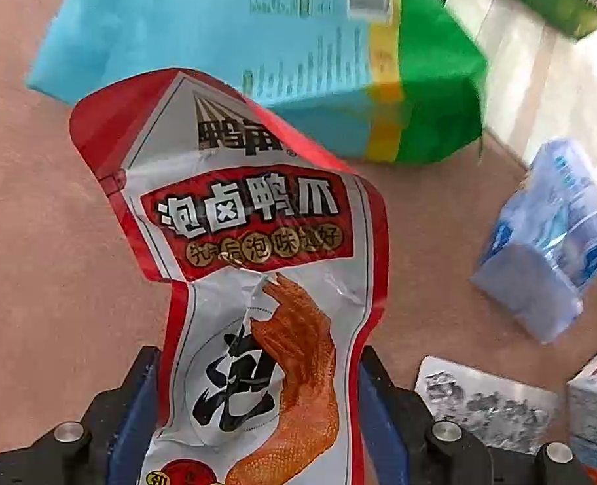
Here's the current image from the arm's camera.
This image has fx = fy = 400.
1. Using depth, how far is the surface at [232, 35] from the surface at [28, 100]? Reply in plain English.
The distance separating the surface at [232, 35] and the surface at [28, 100] is roughly 15.2 cm.
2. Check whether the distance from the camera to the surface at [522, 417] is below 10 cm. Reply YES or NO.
NO
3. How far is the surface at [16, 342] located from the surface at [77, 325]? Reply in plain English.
The real-world distance between the surface at [16, 342] and the surface at [77, 325] is approximately 5.0 cm.
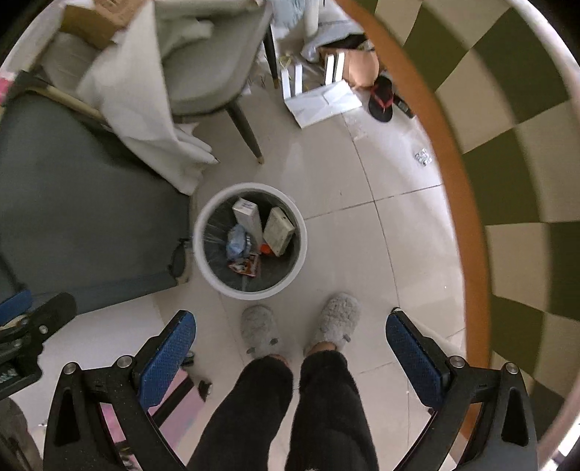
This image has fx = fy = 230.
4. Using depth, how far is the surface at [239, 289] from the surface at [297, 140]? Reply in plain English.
The distance separating the surface at [239, 289] and the surface at [297, 140] is roughly 54.0 cm.
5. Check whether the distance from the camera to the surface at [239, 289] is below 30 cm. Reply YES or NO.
NO
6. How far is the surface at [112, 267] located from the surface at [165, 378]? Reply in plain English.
The real-world distance between the surface at [112, 267] and the surface at [165, 378] is approximately 48.8 cm.
